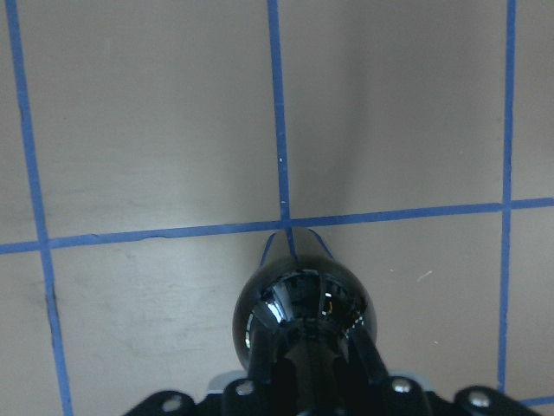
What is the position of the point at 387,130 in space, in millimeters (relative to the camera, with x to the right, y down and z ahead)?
(110, -79, 413)

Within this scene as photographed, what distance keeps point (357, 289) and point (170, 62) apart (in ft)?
0.975

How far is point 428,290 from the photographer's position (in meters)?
0.441

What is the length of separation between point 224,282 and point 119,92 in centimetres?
21.6

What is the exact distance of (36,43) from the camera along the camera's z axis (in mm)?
372

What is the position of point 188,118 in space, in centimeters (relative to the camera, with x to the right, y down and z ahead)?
(-9.1, -8.7, 39.4)

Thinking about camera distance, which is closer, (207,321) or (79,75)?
(79,75)

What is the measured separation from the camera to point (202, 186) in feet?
1.326

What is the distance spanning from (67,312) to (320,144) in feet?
1.018

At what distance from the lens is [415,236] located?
0.431 meters

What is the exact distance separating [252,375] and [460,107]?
38.6 cm

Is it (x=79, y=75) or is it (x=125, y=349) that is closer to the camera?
(x=79, y=75)

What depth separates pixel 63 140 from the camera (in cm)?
38.6

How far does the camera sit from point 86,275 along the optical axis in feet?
1.330

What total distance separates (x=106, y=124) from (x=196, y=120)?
0.087 meters

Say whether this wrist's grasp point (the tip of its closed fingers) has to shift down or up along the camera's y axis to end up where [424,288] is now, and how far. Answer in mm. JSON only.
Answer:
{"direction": "down", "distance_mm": 30}

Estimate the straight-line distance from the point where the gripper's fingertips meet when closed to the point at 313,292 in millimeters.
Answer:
32

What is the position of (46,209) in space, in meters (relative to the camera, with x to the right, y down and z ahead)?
(-0.231, 0.002, 0.393)

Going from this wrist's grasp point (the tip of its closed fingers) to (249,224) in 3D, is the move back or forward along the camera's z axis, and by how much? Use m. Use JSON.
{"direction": "forward", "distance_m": 0.253}

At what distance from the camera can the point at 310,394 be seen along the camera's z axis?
0.117 metres

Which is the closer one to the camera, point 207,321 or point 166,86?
point 166,86

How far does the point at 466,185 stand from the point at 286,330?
33.3 centimetres

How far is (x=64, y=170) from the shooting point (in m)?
0.390

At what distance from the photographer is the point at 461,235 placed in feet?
1.429

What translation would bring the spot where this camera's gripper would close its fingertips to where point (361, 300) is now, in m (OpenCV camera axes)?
(0.027, -0.013, 0.035)
